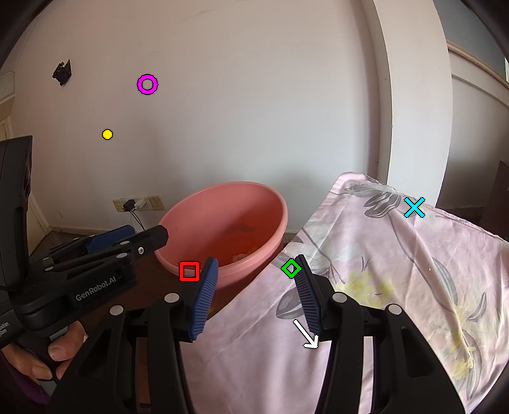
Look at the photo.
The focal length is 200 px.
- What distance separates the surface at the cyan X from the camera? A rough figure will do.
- Approx. 0.26 metres
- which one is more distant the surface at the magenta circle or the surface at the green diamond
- The surface at the magenta circle
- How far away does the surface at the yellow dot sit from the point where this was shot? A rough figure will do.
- Approx. 0.74 metres
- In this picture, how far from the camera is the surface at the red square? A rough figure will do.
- Approx. 0.22 metres
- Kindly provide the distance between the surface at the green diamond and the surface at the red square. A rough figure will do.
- Approx. 0.13 metres
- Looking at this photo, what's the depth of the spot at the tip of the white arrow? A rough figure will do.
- Approx. 0.15 metres
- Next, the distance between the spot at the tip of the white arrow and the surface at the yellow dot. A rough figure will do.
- Approx. 1.14 metres
